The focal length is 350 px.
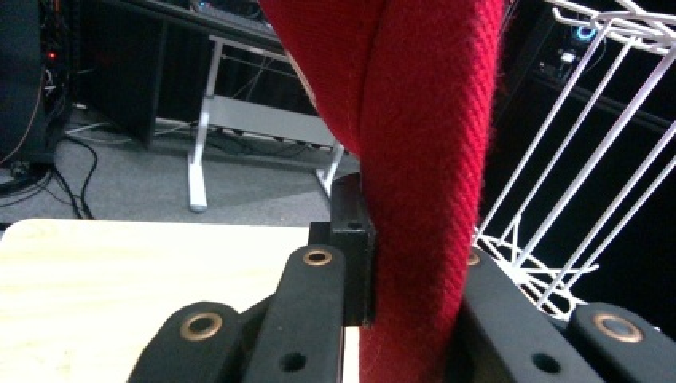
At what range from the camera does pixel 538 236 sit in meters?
0.292

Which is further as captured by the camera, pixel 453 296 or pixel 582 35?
pixel 582 35

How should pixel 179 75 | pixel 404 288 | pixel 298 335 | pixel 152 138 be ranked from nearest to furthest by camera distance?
1. pixel 298 335
2. pixel 404 288
3. pixel 152 138
4. pixel 179 75

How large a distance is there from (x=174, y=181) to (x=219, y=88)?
55.8 cm

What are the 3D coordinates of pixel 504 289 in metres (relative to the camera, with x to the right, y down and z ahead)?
(0.033, 0.019, 0.068)

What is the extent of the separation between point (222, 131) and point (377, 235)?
2.242m

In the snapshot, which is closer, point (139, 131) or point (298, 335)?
point (298, 335)

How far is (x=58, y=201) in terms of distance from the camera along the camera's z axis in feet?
4.058

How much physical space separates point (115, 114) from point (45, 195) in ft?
1.597

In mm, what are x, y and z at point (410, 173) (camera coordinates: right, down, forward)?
(14, -4, 68)

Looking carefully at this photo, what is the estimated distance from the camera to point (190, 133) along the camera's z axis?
200.3cm

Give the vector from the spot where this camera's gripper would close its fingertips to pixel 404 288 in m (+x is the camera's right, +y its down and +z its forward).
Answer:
(0.004, 0.013, -0.040)

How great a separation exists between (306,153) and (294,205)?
26.35 inches

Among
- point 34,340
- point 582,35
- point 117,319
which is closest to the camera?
point 34,340

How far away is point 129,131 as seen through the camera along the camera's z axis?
1533mm

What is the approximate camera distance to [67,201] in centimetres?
125.3

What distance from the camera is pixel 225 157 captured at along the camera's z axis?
6.303ft

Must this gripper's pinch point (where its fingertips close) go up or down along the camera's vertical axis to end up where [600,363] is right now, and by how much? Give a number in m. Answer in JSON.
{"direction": "down", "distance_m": 0.019}

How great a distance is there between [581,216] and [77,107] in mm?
2355

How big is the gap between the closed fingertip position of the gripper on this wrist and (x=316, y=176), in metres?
1.992

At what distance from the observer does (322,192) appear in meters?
1.972

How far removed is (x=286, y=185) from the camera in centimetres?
188.8

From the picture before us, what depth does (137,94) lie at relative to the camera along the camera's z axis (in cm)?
142.8

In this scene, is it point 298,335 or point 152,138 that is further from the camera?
point 152,138

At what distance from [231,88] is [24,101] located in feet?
2.897

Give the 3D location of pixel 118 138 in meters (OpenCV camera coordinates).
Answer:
(-1.086, -0.266, 1.701)

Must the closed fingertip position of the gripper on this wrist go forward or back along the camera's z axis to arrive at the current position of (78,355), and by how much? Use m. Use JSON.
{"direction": "forward", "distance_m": 0.194}
